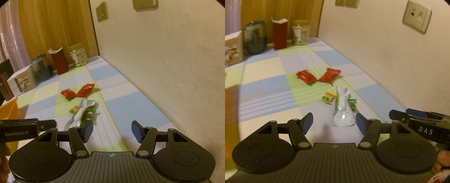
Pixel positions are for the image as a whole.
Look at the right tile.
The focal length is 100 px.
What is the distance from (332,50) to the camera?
530 millimetres

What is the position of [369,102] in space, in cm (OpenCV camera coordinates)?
(10.2, 3.8, 29.8)

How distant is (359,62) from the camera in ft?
1.430

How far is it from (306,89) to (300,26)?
1.218 feet

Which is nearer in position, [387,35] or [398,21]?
[398,21]

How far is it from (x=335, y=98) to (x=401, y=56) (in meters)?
0.248

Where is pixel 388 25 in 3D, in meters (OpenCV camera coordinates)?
(0.182, -0.213, 0.271)

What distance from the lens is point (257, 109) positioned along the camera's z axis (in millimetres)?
207

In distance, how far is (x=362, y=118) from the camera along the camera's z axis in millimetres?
117

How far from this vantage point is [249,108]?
20.1 centimetres

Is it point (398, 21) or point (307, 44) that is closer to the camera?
point (398, 21)

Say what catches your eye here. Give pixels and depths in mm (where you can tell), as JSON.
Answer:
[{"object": "red carton", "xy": [279, 35], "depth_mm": 402}, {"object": "small yellow packet", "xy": [329, 97], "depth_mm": 271}, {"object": "silver wrapper", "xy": [343, 111], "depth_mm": 238}, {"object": "nut jar", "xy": [301, 34], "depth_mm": 476}, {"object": "dark glass jar", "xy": [255, 39]}, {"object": "green packet", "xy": [353, 105], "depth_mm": 261}]

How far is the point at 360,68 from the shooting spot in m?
0.438

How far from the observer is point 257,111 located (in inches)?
7.98

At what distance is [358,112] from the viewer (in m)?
0.263

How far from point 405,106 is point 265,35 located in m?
0.675

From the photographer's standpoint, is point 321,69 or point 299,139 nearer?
point 299,139

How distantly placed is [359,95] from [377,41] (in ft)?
0.681
